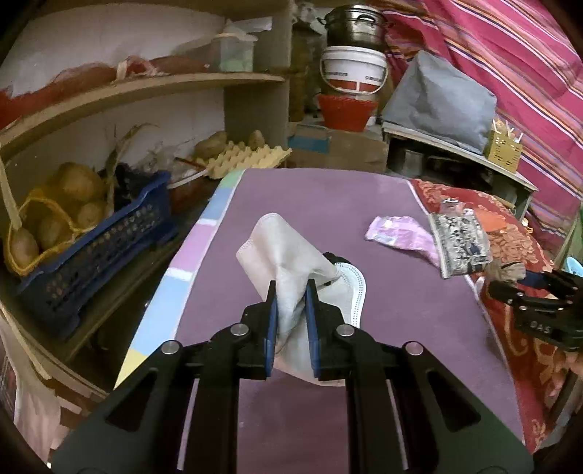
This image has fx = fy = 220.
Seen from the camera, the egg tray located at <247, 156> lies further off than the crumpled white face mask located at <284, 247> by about 566 mm.
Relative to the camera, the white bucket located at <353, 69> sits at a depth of 737 mm.
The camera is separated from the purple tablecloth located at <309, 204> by 346 mm.
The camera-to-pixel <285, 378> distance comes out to 144 mm.
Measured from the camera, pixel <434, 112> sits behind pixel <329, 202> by 327 mm.
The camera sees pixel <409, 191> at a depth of 396 mm.
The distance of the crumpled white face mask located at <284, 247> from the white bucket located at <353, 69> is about 960 mm.
